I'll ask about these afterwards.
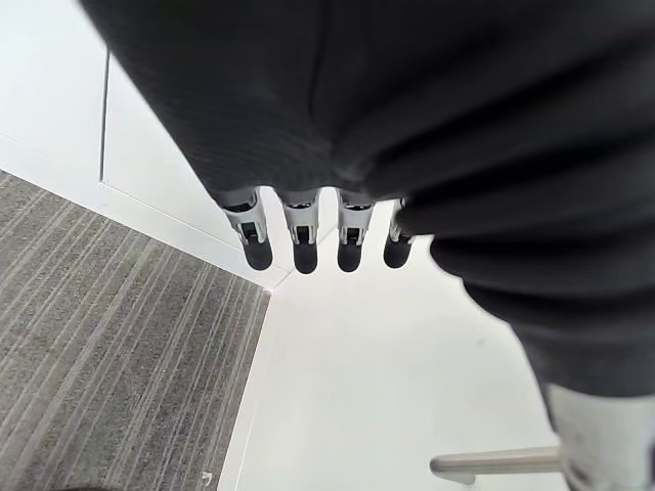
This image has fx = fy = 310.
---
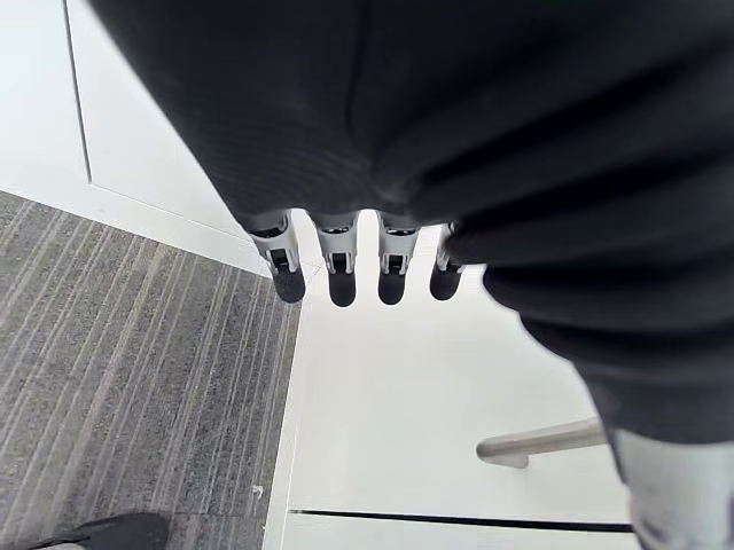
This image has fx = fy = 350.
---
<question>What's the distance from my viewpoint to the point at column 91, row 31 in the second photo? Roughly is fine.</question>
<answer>36 centimetres</answer>
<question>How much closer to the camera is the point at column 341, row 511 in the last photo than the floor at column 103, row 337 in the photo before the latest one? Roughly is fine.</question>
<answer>13 centimetres</answer>
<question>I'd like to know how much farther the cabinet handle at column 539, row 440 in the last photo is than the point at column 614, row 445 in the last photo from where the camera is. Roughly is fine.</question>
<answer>12 centimetres</answer>
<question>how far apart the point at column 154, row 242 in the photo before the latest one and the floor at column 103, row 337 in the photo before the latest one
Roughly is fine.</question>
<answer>20 centimetres</answer>
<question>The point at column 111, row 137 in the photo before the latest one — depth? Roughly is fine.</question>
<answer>49 centimetres</answer>
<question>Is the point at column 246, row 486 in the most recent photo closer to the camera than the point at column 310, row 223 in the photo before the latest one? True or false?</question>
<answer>false</answer>
